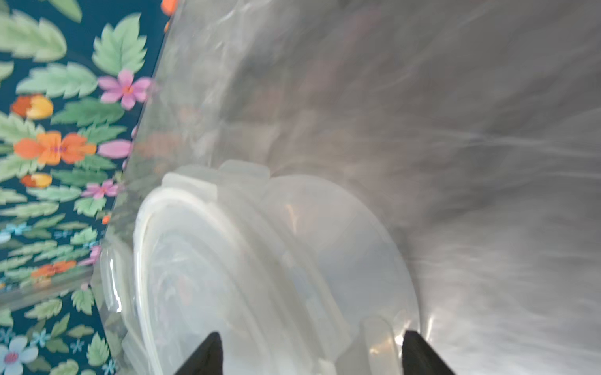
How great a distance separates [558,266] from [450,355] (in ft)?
0.205

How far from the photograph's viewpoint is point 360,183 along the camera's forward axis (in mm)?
151

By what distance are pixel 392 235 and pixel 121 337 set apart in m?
0.697

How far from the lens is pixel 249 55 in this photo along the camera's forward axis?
198mm

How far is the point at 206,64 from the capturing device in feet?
0.770

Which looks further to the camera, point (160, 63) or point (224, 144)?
point (160, 63)

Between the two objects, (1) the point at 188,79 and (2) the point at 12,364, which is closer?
(1) the point at 188,79

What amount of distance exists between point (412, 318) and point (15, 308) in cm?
101.1

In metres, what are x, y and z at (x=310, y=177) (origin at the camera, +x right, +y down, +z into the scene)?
(0.007, -0.006, 0.174)

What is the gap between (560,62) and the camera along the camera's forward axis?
0.095m

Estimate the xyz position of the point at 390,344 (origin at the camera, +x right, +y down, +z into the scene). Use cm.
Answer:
(4.9, 7.9, 14.0)

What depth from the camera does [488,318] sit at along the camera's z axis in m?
0.117

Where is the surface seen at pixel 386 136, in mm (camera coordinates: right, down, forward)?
(45, -24, 138)

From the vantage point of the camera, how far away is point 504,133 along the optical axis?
0.107 m

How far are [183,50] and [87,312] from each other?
0.864 m

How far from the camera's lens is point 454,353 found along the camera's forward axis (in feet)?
0.420

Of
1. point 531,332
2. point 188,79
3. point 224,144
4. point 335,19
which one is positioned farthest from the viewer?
point 188,79

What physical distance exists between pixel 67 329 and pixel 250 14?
3.130 feet

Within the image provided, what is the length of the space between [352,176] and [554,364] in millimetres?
114

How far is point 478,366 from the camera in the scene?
0.122 m

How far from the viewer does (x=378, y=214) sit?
0.480 ft

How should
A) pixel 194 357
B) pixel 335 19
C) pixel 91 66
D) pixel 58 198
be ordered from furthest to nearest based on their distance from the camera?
1. pixel 58 198
2. pixel 91 66
3. pixel 335 19
4. pixel 194 357

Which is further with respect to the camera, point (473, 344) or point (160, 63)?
point (160, 63)
